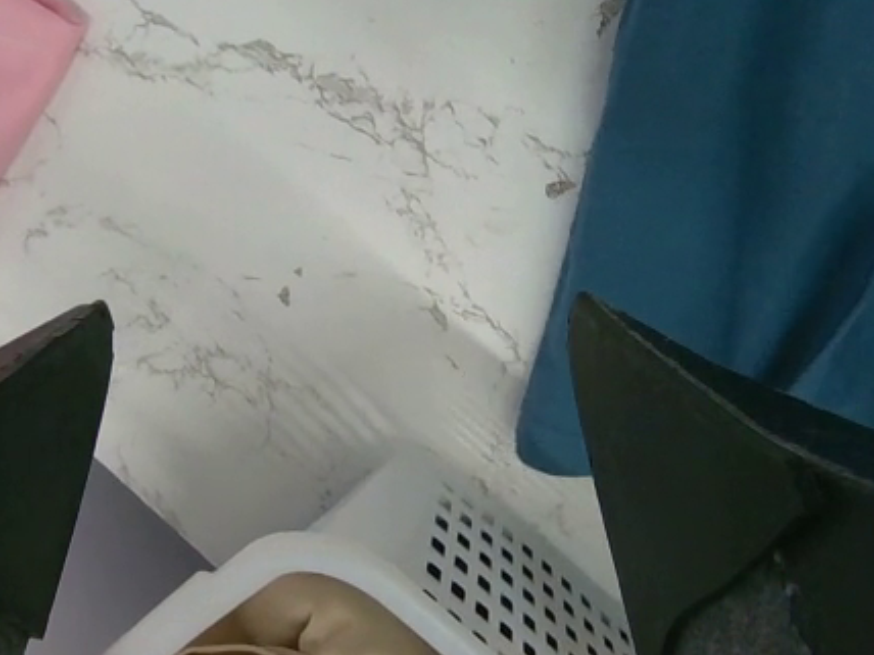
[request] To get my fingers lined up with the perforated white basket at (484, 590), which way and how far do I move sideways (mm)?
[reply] Right 50 mm.
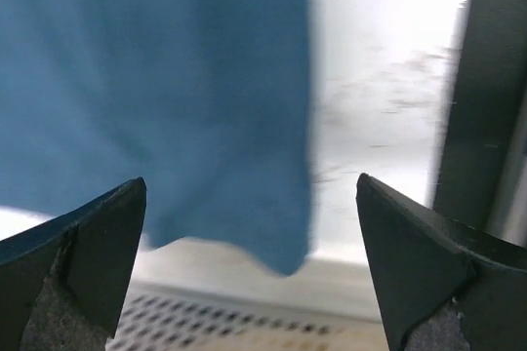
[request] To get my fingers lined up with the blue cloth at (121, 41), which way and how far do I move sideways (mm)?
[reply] Left 68 mm.
